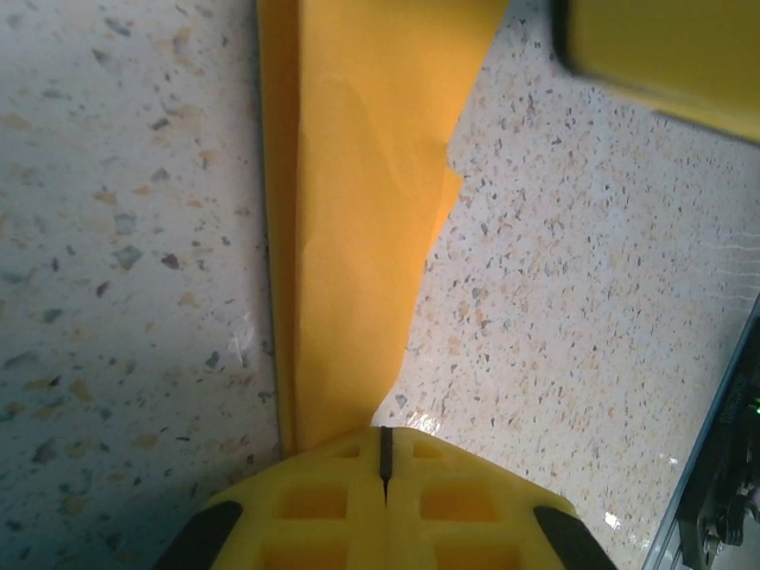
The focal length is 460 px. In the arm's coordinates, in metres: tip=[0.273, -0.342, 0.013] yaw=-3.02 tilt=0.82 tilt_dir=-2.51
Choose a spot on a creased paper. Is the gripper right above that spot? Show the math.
Creased paper: pixel (350, 214)
Spot straight below the gripper: (371, 446)
Offset right in the image ≈ -0.009 m
Offset up in the image ≈ 0.047 m
Image right, in the arm's axes = (cos(yaw), sin(yaw)) = (cos(-3.02), sin(-3.02)) = (-0.993, -0.121)
Image up, in the arm's axes = (-sin(yaw), cos(yaw)) = (0.121, -0.993)
Move = offset right × image right + offset up × image up = -0.009 × (-0.993, -0.121) + 0.047 × (0.121, -0.993) = (0.015, -0.046) m
Goal = tip + move = (0.273, -0.342) + (0.015, -0.046) = (0.288, -0.388) m
Distance to move = √(0.015² + (-0.046)²) = 0.048 m
Lined up (within 0.02 m)? 0.048 ≥ 0.02, so no
